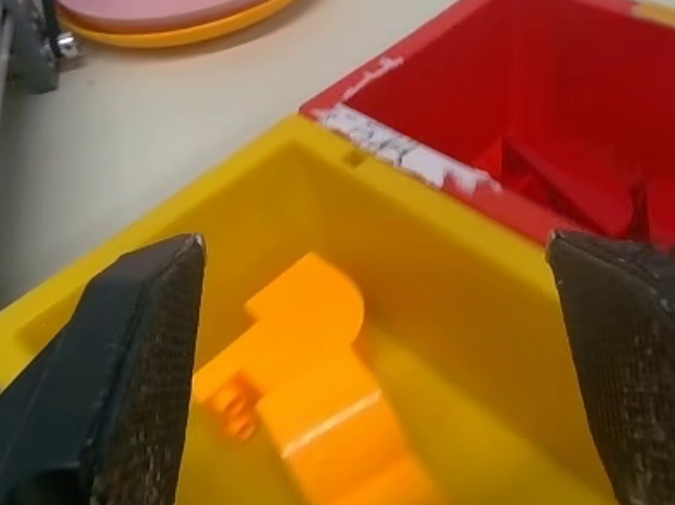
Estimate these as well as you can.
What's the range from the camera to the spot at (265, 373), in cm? Its depth is about 21.7 centimetres.
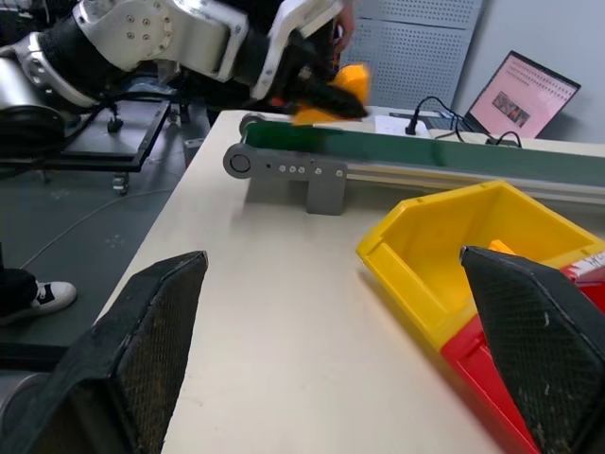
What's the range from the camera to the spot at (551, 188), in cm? Its depth is about 43.2 centimetres.
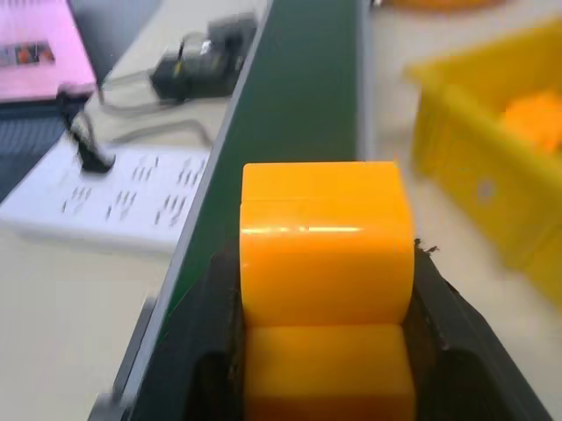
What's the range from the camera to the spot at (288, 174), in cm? Its depth is about 7.9 centimetres.
